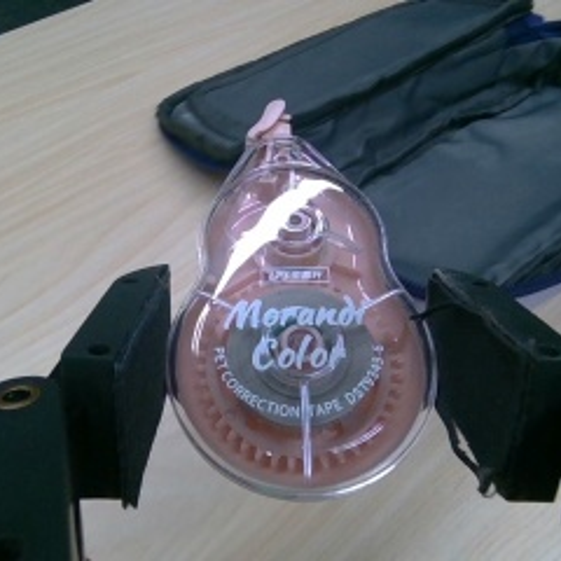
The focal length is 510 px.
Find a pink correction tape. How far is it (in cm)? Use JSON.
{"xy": [302, 379], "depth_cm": 7.8}
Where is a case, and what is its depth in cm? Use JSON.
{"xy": [520, 129], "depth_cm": 28.6}
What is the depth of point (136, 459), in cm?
7.7
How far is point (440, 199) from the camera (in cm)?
25.8
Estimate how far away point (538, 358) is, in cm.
7.0
